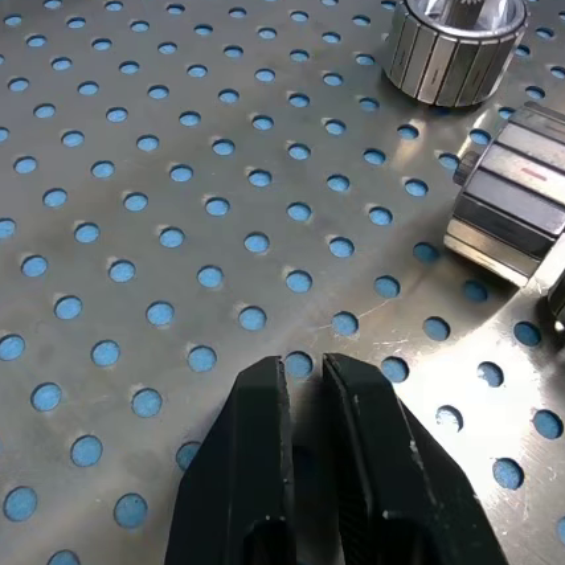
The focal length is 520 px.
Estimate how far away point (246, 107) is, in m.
0.16
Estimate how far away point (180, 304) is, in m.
0.12
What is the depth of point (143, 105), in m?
0.16
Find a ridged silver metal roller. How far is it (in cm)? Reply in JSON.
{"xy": [458, 29], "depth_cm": 14.0}
